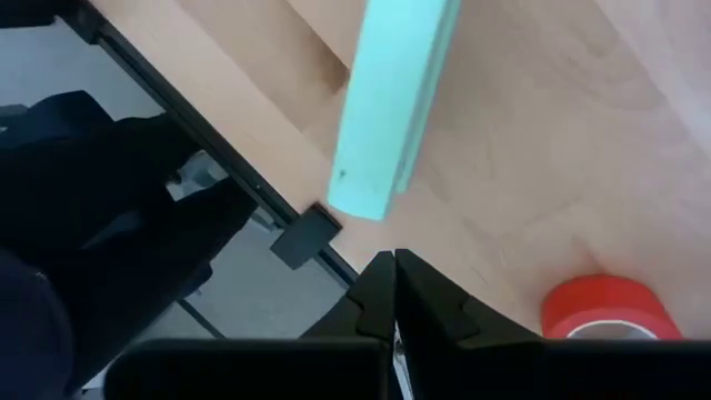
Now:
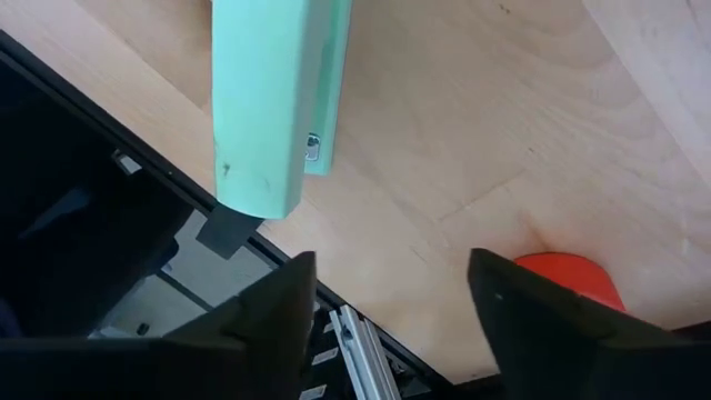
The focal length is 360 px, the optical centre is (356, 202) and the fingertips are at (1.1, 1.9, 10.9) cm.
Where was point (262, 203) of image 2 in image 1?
[367, 205]
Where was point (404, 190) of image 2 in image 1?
[471, 209]
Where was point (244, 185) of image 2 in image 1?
[355, 189]
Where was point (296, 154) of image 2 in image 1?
[401, 164]
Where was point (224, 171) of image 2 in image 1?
[340, 176]
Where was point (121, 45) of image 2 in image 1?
[244, 75]
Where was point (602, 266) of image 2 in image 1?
[652, 289]
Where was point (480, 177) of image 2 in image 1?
[541, 201]
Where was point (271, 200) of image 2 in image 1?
[375, 203]
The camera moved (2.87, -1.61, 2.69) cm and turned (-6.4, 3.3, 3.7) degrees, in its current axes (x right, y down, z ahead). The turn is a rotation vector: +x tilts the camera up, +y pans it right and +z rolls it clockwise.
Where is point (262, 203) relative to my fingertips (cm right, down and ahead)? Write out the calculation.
Same point in image 1: (367, 205)
Lens distortion: small
Corrected for the turn = (367, 205) rotated by (6.4, -3.3, -3.7) degrees = (345, 165)
Shift in x = 345 − 262 = 83 px
Pixels from centre = 345 − 356 = -11 px
Depth = (focal length × move right − pixels from centre × move ahead) / shift = (360 × 2.87 − (-11) × 2.69) / 83 = (1033.2 − (-29.59)) / 83 = 1062.79 / 83 = 12.8 cm
Right of the camera = (x − centre x) × depth / focal length = (262 − 356) × 12.8 / 360 = -3.3 cm
Down from the camera = (y − centre y) × depth / focal length = (203 − 202) × 12.8 / 360 = 0.0 cm
Offset = (right, down, depth) − fingertips = (-3.3, 0.0, 12.8) − (1.1, 1.9, 10.9) = (-4.4, -1.9, 1.9) cm
Between the fingers? no
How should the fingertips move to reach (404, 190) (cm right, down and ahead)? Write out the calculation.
Same point in image 1: (471, 209)
Lens distortion: small
Corrected for the turn = (471, 209) rotated by (6.4, -3.3, -3.7) degrees = (448, 162)
Shift in x = 448 − 404 = 44 px
Pixels from centre = 448 − 356 = 92 px
Depth = (focal length × move right − pixels from centre × move ahead) / shift = (360 × 2.87 − 92 × 2.69) / 44 = (1033.2 − 247.48) / 44 = 785.72 / 44 = 17.9 cm
Right of the camera = (x − centre x) × depth / focal length = (404 − 356) × 17.9 / 360 = 2.4 cm
Down from the camera = (y − centre y) × depth / focal length = (190 − 202) × 17.9 / 360 = -0.6 cm
Offset = (right, down, depth) − fingertips = (2.4, -0.6, 17.9) − (1.1, 1.9, 10.9) = (1.3, -2.5, 7.0) cm
Between the fingers? no
